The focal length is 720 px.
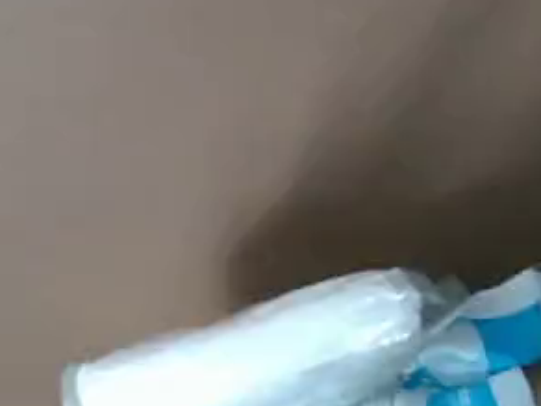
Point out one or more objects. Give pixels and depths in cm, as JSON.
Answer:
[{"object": "blue-printed packet", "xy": [295, 382], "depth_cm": 11.3}]

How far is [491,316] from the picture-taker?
13.0 cm

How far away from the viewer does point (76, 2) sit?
11.0 centimetres

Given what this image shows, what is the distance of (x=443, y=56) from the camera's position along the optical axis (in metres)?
0.12

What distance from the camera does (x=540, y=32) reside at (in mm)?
121

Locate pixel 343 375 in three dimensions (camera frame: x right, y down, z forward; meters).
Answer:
(0.012, 0.028, 0.116)

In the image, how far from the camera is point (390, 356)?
116mm

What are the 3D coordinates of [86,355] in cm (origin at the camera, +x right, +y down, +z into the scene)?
(-4.6, 3.8, 17.3)

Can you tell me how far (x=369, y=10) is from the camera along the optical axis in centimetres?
11.6

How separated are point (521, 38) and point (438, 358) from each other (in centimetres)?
5.6

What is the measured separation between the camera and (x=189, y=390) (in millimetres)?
112

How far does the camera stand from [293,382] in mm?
113
